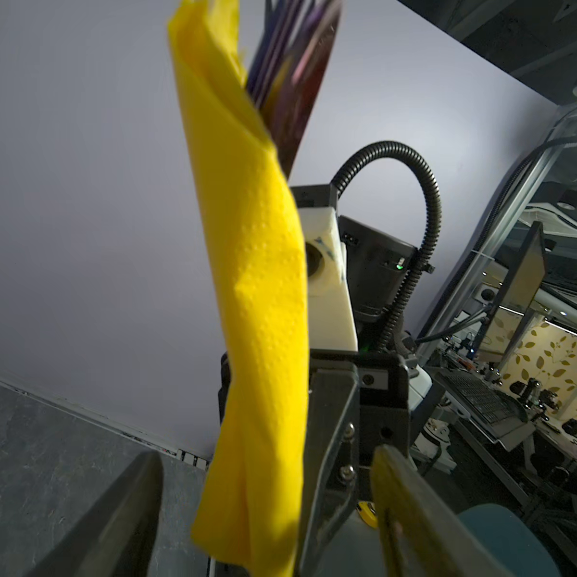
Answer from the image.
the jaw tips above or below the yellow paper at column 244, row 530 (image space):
Above
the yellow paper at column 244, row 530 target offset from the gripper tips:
Left: 0.4 cm, down: 0.4 cm and back: 1.2 cm
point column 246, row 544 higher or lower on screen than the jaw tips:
Lower
